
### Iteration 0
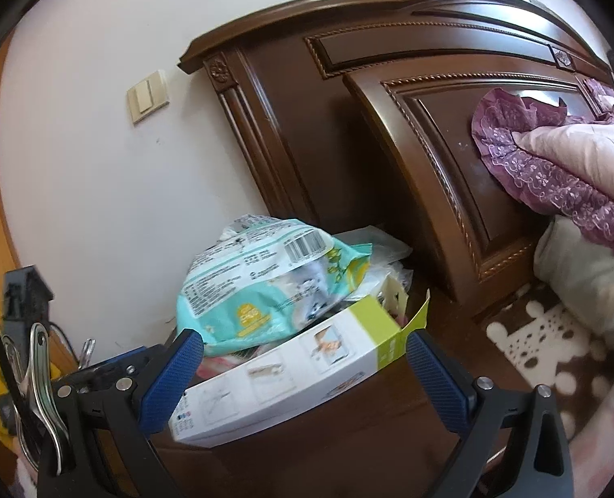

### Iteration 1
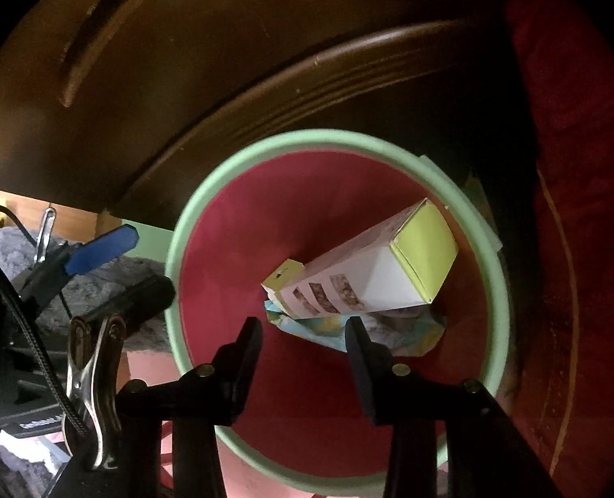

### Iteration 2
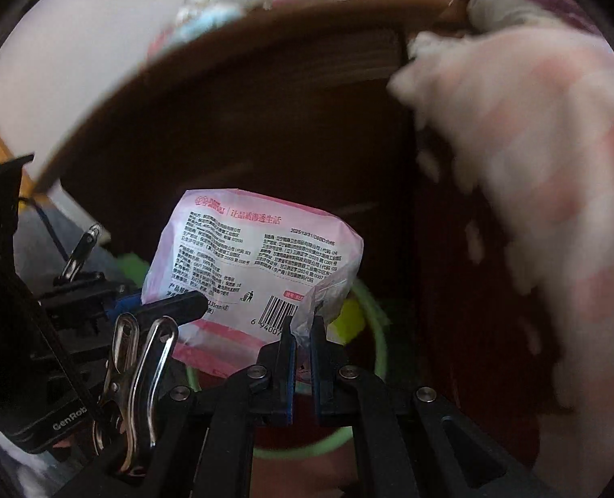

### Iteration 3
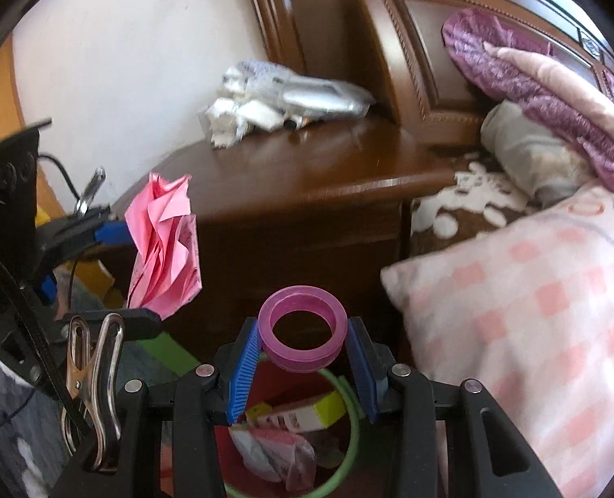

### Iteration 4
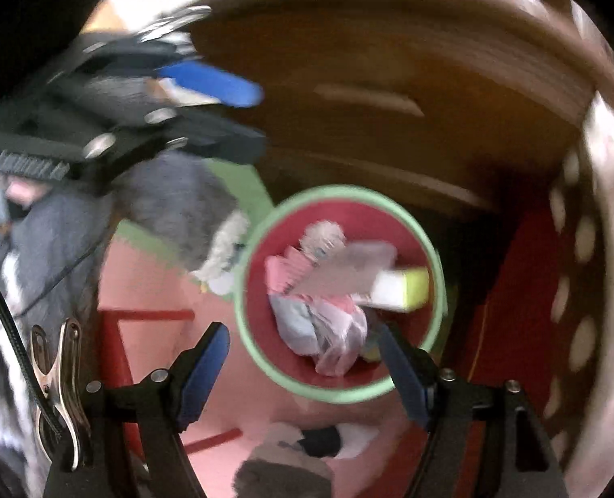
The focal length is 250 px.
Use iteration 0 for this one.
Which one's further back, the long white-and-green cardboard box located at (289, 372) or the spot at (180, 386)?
The long white-and-green cardboard box located at (289, 372)
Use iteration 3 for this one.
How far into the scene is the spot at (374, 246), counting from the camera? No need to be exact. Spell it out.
Twenty-four centimetres
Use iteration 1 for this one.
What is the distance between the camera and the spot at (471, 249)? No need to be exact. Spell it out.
Eleven centimetres
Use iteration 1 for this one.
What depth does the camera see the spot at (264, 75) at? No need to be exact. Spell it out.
Thirteen centimetres
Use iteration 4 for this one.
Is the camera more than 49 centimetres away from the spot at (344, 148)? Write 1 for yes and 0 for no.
0
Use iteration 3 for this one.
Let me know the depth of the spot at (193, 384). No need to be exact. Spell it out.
Six centimetres
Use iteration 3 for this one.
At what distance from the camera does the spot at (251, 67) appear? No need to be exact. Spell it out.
Thirty-six centimetres
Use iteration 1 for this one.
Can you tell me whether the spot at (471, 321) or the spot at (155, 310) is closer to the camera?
The spot at (155, 310)
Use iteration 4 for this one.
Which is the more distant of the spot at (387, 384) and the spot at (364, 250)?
The spot at (364, 250)
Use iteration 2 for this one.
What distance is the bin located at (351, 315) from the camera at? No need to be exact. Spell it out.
Twenty-seven centimetres
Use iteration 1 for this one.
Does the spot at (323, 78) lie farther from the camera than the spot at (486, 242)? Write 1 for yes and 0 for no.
1
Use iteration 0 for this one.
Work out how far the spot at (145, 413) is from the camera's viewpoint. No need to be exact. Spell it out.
Five centimetres
